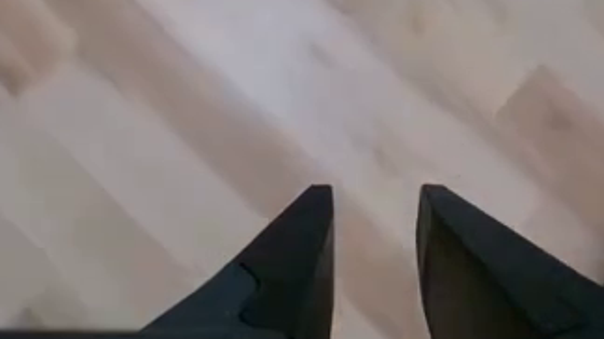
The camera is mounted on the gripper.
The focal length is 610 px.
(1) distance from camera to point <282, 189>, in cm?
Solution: 32.3
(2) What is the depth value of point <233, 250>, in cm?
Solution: 31.8
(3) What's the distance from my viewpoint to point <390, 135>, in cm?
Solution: 33.1
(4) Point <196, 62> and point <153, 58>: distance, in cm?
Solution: 2.3
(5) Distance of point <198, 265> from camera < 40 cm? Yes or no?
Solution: yes
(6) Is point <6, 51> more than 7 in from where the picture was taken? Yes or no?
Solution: yes
